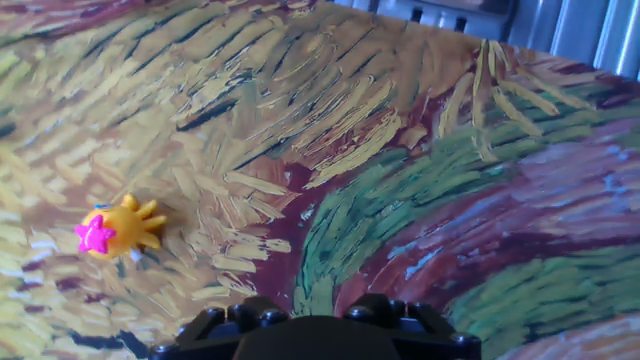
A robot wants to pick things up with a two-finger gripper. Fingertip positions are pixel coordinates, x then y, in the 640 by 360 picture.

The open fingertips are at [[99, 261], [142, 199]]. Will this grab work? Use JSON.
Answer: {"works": true}

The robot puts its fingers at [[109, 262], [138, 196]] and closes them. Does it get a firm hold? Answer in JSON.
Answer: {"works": true}

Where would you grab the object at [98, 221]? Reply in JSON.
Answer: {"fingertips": [[119, 194], [131, 265]]}

